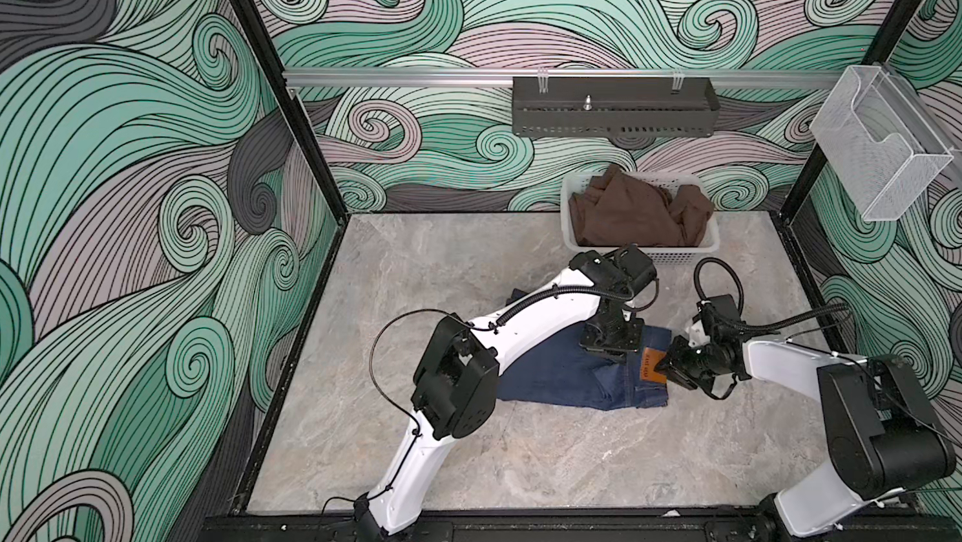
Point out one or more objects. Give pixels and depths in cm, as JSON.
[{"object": "brown trousers", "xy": [617, 207], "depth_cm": 113.5}]
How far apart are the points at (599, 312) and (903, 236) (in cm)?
66.5
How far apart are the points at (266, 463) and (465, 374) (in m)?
0.572
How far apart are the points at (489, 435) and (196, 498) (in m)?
0.477
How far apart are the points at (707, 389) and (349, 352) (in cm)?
71.8
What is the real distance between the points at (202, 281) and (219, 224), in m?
0.105
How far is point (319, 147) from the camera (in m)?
1.127
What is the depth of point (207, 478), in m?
0.781
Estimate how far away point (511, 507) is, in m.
0.795
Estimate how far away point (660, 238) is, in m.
1.105
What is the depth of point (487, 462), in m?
0.842
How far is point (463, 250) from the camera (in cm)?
117.5
